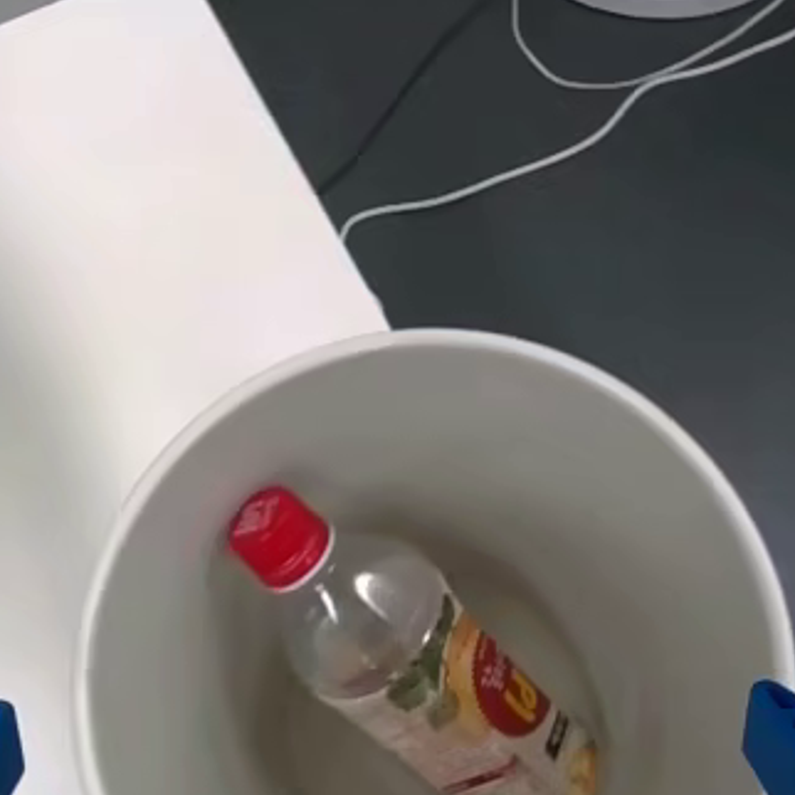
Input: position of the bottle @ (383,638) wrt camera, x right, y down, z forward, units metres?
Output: (-0.001, 0.072, 0.355)
